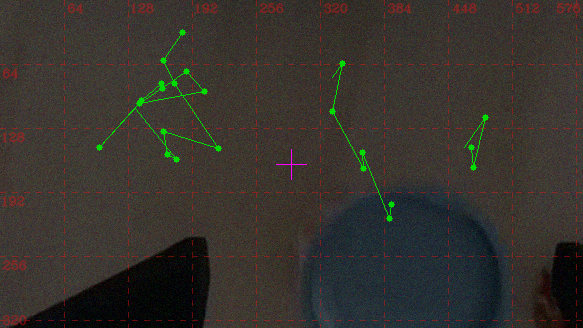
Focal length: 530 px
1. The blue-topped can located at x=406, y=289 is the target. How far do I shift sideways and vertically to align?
Shift 0.008 meters right and 0.031 meters down.
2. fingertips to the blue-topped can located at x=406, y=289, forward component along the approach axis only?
Around 0.042 meters to go.
